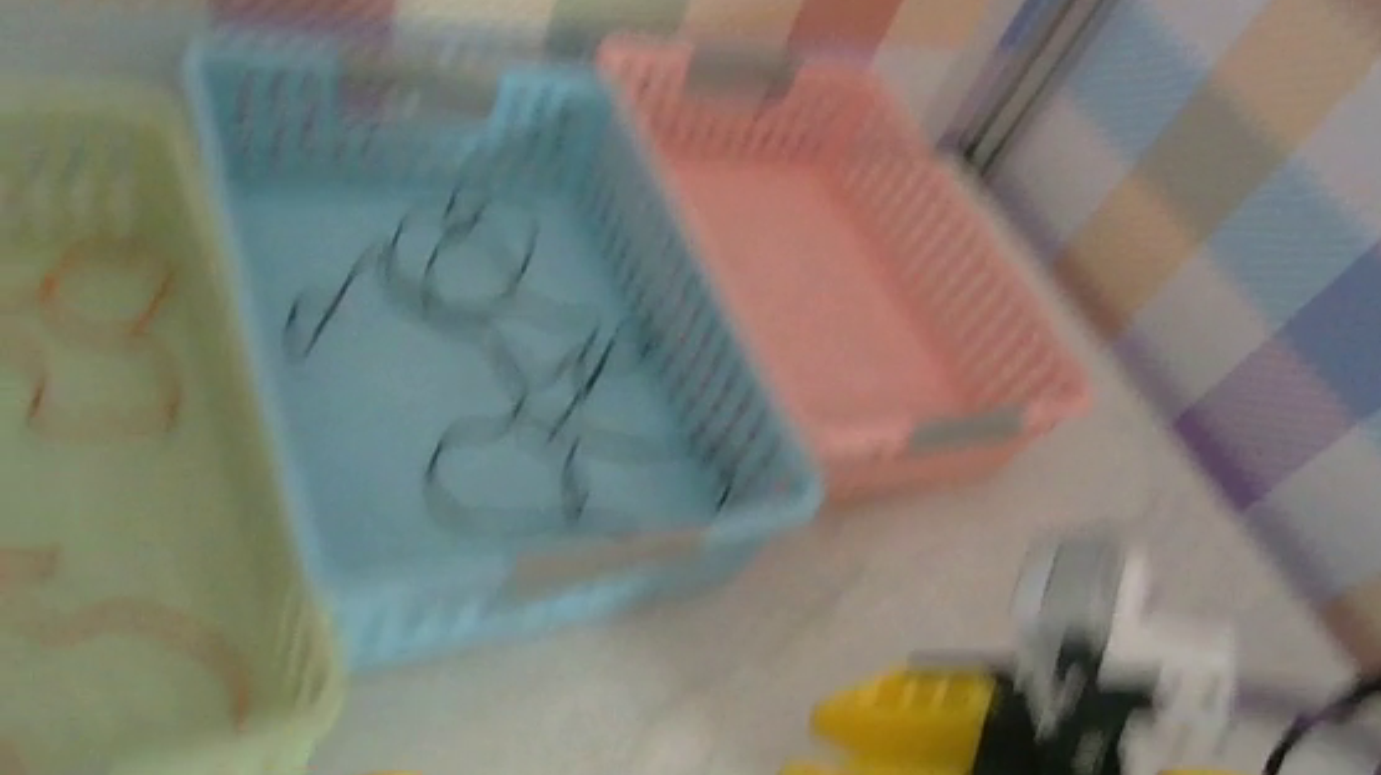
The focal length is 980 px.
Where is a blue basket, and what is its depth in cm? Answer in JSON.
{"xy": [532, 438], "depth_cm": 47.8}
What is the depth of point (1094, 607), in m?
0.243
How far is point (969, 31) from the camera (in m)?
0.753
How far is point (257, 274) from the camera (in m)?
0.466
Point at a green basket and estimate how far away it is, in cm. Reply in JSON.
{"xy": [167, 661], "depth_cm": 35.6}
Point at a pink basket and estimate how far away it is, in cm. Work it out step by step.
Position in the image: (920, 363)
Edges: (753, 62), (977, 472)
Span in the image = sqrt((977 - 753)^2 + (472 - 62)^2) = 467 px
True span ≈ 29.7 cm
Depth = focal length * true span / span in the image = 980 * 29.7 / 467 = 62.3 cm
